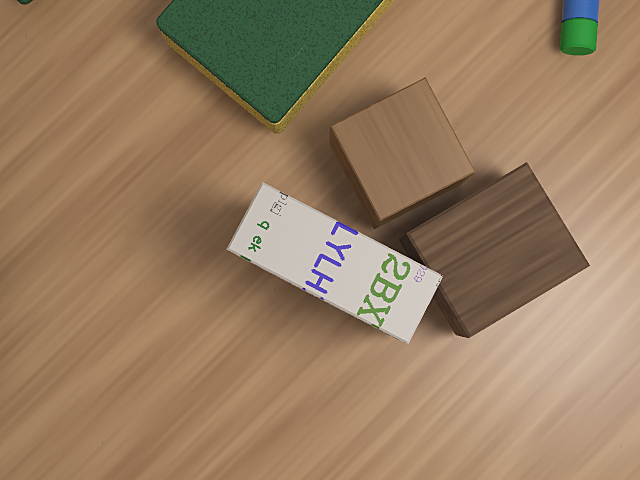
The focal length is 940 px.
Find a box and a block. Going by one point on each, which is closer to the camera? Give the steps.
Box: at (334, 263), depth ≈ 34.3 cm
Block: at (495, 251), depth ≈ 38.7 cm
Comparison: 34.3 < 38.7
Closer to the camera: box
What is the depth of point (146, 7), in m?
0.44
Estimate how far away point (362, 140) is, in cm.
38.7
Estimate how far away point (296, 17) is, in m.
0.40
